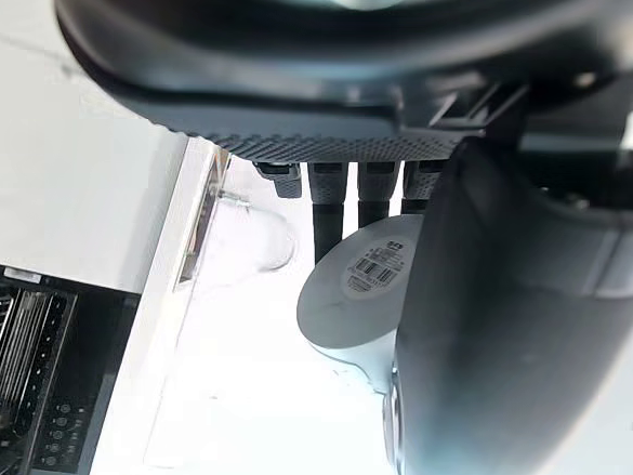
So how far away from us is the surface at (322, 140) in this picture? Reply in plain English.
The depth at the surface at (322, 140) is 7.2 cm.

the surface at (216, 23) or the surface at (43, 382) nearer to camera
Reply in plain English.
The surface at (216, 23) and the surface at (43, 382) differ in depth, and the closer of them is the surface at (216, 23).

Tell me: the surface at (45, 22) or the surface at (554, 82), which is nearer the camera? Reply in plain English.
Out of the surface at (45, 22) and the surface at (554, 82), closest to the camera is the surface at (554, 82).

